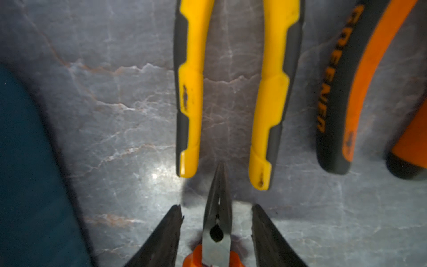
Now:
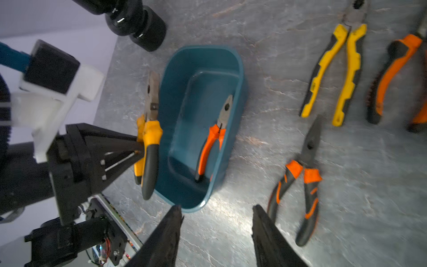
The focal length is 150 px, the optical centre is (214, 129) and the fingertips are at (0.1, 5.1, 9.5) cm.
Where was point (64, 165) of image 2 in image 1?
out of view
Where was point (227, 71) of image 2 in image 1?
out of view
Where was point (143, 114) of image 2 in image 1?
out of view
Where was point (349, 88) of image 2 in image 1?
[278, 93]
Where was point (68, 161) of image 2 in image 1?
out of view
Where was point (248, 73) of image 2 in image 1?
[16, 54]
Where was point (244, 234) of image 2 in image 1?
out of view
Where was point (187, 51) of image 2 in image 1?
out of view
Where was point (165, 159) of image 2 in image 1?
out of view
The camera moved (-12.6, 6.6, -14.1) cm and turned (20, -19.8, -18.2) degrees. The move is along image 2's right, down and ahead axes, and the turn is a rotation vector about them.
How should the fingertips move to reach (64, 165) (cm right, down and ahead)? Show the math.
Match in image 1: out of view, so can't triangulate
Depth ~ 13.9 cm
Right of the camera ~ -14.0 cm
Down from the camera ~ 3.1 cm
From the fingertips = (right, down, depth) - fingertips = (-14.0, 3.1, 13.9) - (0.1, 5.1, 9.5) = (-14.1, -2.0, 4.4) cm
Is that point where the fingertips would close? no
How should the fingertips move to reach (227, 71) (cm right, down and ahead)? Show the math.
Match in image 1: out of view, so can't triangulate
Depth ~ 28.6 cm
Right of the camera ~ 2.5 cm
Down from the camera ~ -10.5 cm
From the fingertips = (right, down, depth) - fingertips = (2.5, -10.5, 28.6) - (0.1, 5.1, 9.5) = (2.4, -15.6, 19.1) cm
Is that point where the fingertips would close? no
